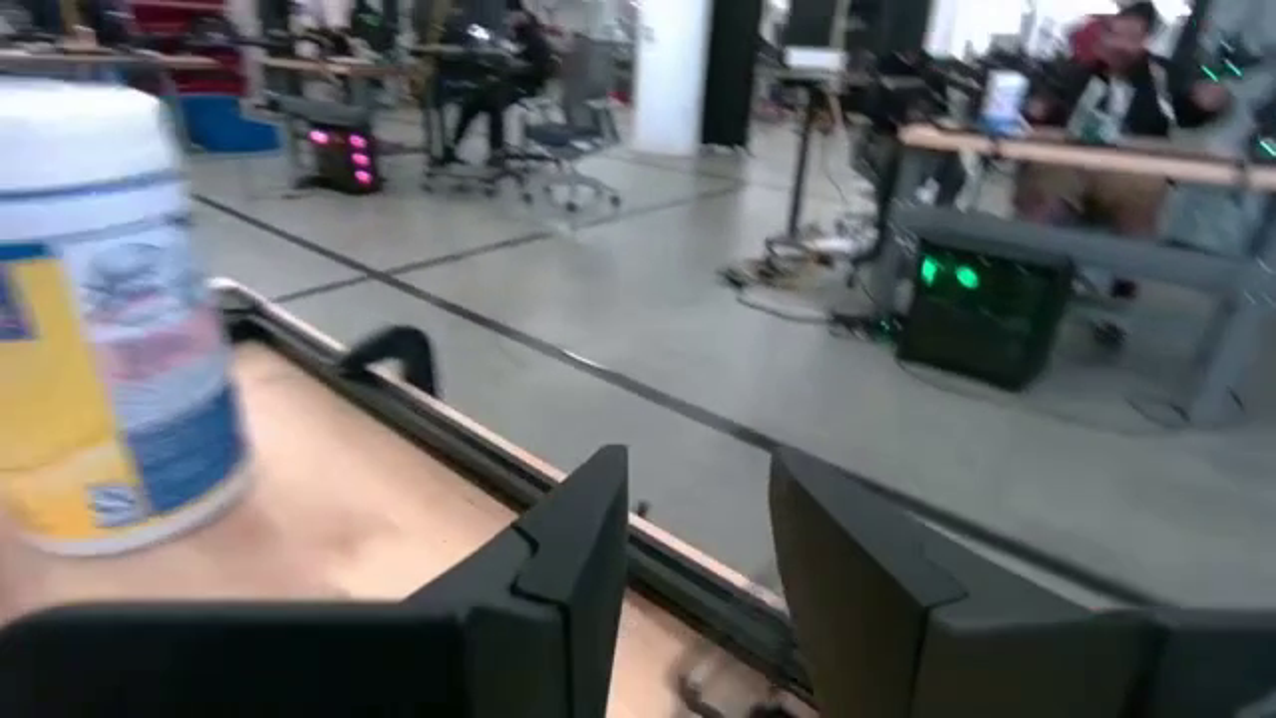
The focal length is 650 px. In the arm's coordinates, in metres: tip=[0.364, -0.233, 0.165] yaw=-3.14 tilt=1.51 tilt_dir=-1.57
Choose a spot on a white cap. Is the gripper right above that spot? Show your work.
White cap: pixel (86, 136)
Going straight down, the gripper lands: below the picture
Offset right in the picture ≈ -0.236 m
Offset up in the picture ≈ 0.182 m
Picture right, in the arm's axes = (cos(yaw), sin(yaw)) = (cos(-3.14), sin(-3.14)) = (-1.000, -0.002)
Picture up, in the arm's axes = (-sin(yaw), cos(yaw)) = (0.002, -1.000)
Move = offset right × picture right + offset up × picture up = -0.236 × (-1.000, -0.002) + 0.182 × (0.002, -1.000) = (0.236, -0.182) m
Goal = tip + move = (0.364, -0.233) + (0.236, -0.182) = (0.600, -0.415) m
Distance to move = √(0.236² + (-0.182)²) = 0.298 m
Lined up (within 0.02 m)? 0.298 ≥ 0.02, so no
